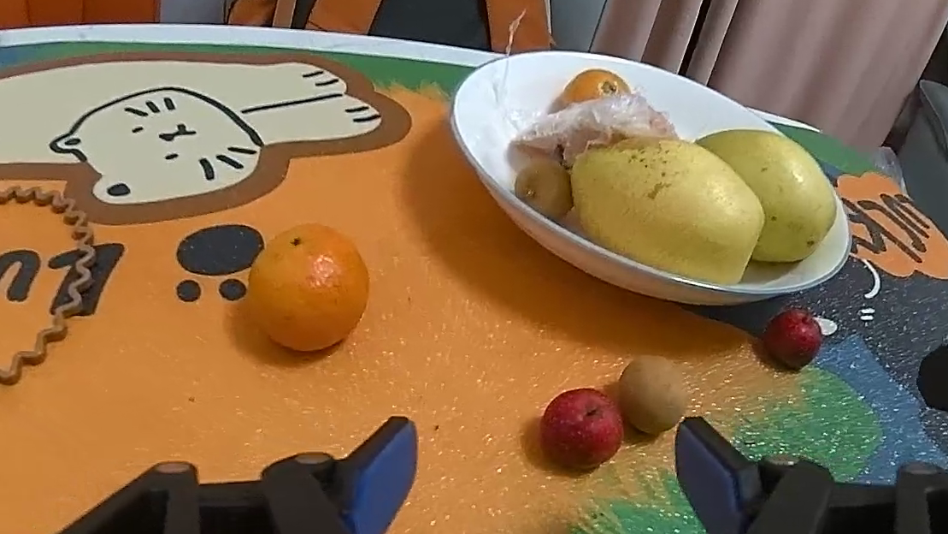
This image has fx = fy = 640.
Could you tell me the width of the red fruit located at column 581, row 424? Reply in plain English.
Roughly 2.6cm.
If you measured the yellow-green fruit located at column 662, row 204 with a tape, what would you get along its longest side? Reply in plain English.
About 8.0cm.
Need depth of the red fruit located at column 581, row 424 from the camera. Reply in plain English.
I'd say 19.3cm.
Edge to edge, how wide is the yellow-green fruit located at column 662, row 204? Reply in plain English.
roughly 5.1cm
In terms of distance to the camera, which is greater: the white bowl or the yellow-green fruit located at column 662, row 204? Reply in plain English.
The white bowl.
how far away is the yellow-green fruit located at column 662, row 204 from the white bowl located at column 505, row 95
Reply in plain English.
Straight line: 13.0cm.
